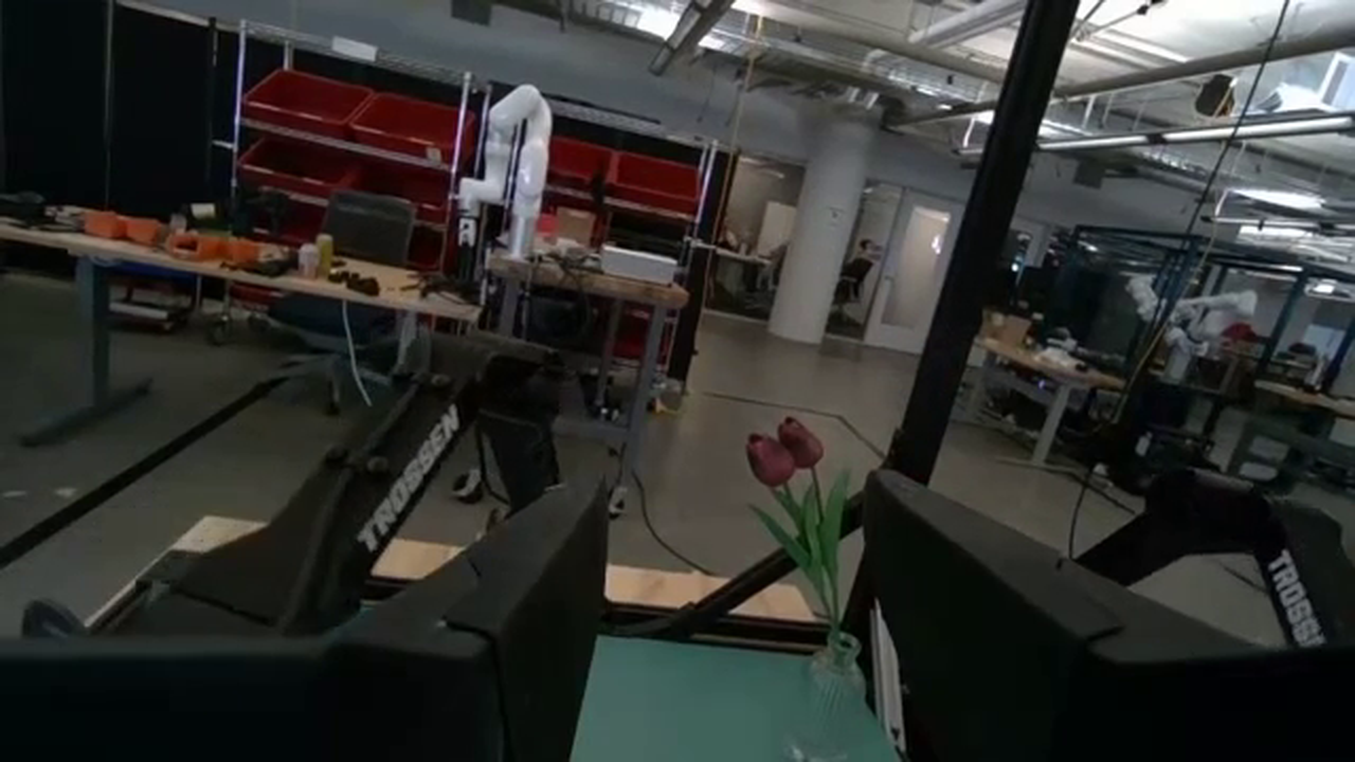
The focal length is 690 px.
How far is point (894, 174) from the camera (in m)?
5.645
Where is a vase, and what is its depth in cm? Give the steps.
Location: (830, 699)
Edge pixels: (800, 691), (861, 708)
Size in pixels = sqrt((861 - 800)^2 + (708 - 691)^2) = 63 px
Actual size: about 6.7 cm
Depth = focal length * actual size / size in pixels = 690 * 6.7 / 63 = 73.4 cm
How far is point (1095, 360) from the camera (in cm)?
519.8
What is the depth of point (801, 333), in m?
5.834
